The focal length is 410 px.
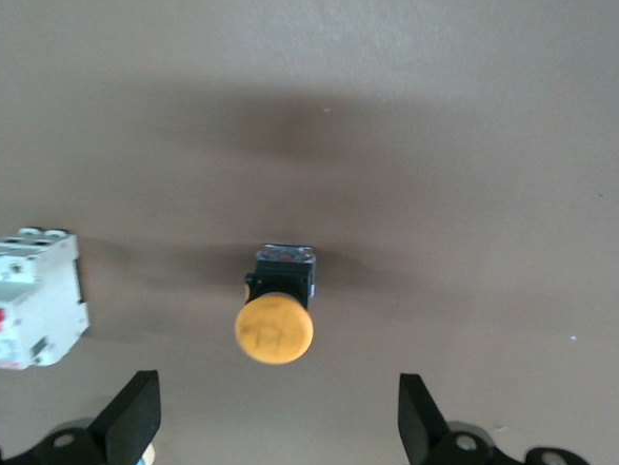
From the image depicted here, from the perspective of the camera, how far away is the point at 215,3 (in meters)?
0.21

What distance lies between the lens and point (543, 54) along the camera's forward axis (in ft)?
0.72

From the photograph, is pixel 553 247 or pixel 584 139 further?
pixel 553 247

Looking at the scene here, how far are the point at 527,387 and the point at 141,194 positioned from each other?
1.009 feet

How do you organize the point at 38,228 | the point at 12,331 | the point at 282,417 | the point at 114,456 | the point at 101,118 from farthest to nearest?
the point at 282,417 → the point at 38,228 → the point at 101,118 → the point at 12,331 → the point at 114,456

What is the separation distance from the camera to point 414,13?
0.21 m

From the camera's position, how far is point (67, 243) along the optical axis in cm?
25.4

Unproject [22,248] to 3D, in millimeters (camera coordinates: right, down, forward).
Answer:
(-164, 9, 230)

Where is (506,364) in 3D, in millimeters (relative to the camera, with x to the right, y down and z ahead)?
(145, 97, 296)

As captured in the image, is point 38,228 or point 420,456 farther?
point 38,228

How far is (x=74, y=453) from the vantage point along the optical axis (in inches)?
3.95

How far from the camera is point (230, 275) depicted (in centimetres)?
27.3

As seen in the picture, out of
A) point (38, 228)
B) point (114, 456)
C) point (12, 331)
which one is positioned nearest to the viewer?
point (114, 456)

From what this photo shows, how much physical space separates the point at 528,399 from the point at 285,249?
8.72 inches

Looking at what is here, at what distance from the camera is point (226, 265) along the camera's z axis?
0.27 m

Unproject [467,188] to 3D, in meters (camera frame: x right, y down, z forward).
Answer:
(0.097, -0.027, 0.249)

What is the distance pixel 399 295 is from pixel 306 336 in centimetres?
10.0

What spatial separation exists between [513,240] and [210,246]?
0.20 meters

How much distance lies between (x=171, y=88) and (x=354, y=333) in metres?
0.20

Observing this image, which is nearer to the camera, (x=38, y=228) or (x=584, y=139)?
(x=584, y=139)

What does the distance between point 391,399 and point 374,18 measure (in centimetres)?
25.9

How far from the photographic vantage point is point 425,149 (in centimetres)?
24.1

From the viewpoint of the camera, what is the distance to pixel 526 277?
27.0cm
